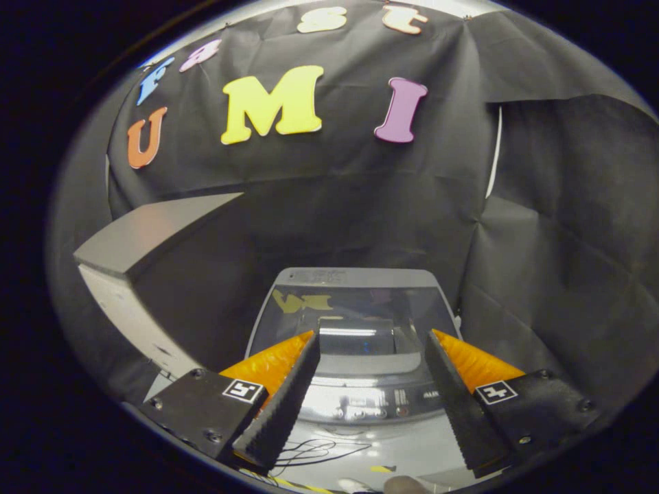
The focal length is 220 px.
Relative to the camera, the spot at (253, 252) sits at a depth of 19.4 inches.
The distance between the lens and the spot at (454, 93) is 11.0 inches.
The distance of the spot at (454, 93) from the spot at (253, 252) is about 23.1 inches.
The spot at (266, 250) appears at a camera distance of 19.2 inches.
